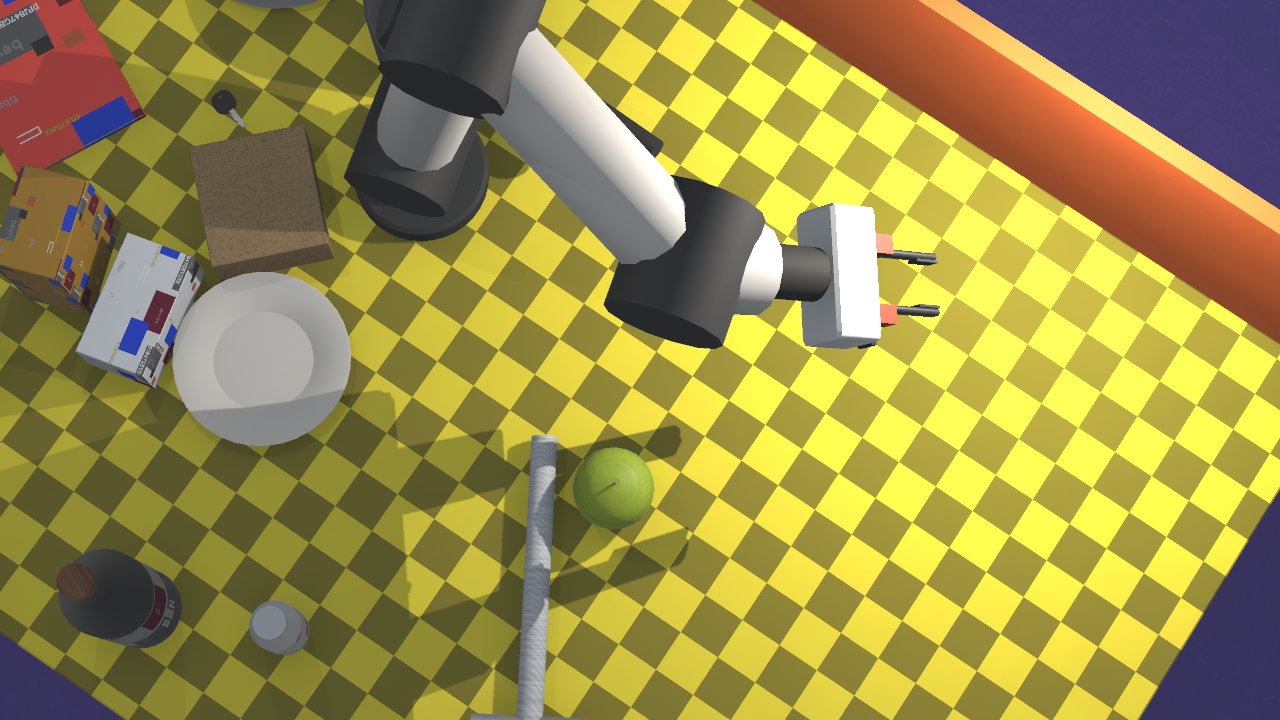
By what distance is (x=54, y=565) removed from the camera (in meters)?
2.057

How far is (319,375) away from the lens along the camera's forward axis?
6.873 feet

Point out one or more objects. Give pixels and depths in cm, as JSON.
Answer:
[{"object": "key", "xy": [226, 105], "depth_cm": 214.5}, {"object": "box", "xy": [140, 310], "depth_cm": 203.8}]

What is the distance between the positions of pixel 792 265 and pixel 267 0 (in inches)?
26.80

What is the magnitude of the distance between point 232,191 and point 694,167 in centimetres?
45.5

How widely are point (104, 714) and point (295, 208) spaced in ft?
3.166

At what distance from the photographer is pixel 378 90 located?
79.07 inches

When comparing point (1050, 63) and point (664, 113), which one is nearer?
point (1050, 63)

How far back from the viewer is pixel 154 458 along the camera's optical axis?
2.080 m

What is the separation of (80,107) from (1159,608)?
1166 mm

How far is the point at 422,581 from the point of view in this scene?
6.793ft

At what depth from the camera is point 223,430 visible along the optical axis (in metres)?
2.074

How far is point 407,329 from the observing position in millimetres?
2115

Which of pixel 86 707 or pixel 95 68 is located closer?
pixel 95 68

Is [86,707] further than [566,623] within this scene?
Yes

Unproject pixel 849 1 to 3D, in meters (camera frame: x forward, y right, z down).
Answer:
(2.114, 0.205, -0.351)

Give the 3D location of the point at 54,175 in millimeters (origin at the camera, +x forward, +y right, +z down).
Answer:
(1966, -533, -168)

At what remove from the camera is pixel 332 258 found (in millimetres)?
2122
